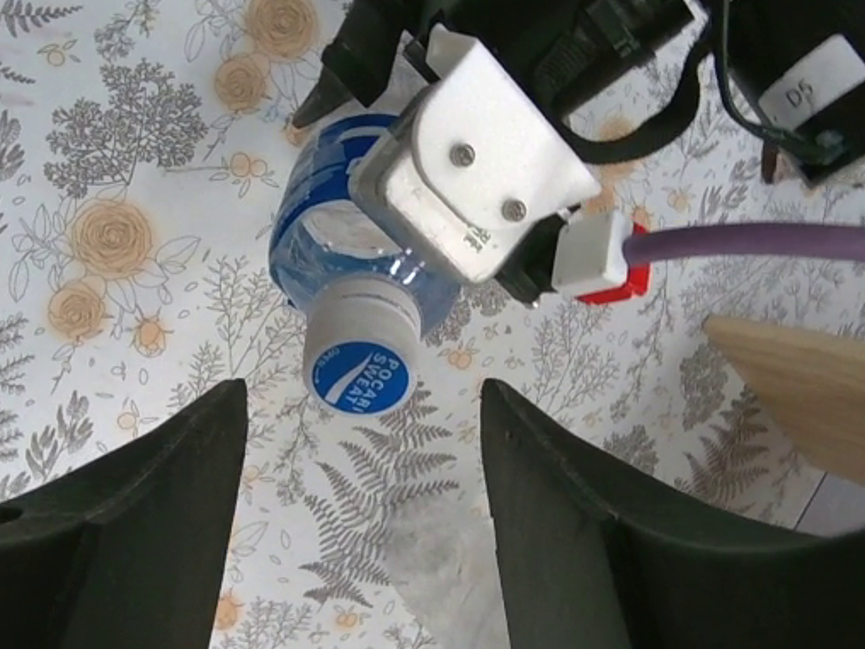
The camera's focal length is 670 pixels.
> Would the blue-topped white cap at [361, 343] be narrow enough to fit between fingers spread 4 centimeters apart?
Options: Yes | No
Yes
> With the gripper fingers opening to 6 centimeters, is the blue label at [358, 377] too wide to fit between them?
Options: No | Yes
No
